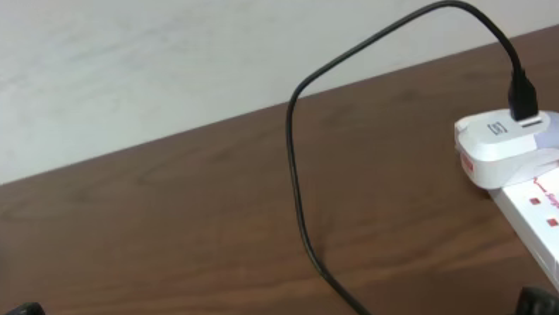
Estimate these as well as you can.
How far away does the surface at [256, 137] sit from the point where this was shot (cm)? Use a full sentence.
The surface at [256, 137] has a depth from the camera of 55.2 centimeters.
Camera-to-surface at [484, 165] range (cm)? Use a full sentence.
From where the picture was taken, the surface at [484, 165] is about 31.1 centimeters away.
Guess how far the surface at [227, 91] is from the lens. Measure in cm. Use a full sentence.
From the viewpoint of this photo, the surface at [227, 91] is 59.9 centimeters away.
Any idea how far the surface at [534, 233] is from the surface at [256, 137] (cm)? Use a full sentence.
A string stretched from the surface at [534, 233] to the surface at [256, 137] would measure 33.5 centimeters.
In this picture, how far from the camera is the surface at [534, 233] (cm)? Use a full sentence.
The estimated depth of the surface at [534, 233] from the camera is 28.0 centimeters.
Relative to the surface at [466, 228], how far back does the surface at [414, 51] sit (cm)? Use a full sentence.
From the camera, the surface at [414, 51] is more distant than the surface at [466, 228] by 25.8 centimeters.
